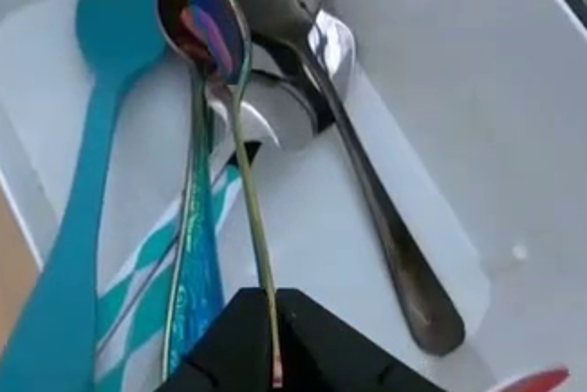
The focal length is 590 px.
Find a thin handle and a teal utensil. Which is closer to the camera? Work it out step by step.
Thin handle: at (434, 318), depth ≈ 18.8 cm
Teal utensil: at (40, 382), depth ≈ 11.0 cm
Compare the depths: 11.0 < 18.8
Closer to the camera: teal utensil
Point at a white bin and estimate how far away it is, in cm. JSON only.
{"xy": [555, 199], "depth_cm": 16.3}
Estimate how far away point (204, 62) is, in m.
0.180
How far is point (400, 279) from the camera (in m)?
0.191
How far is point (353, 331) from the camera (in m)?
0.085
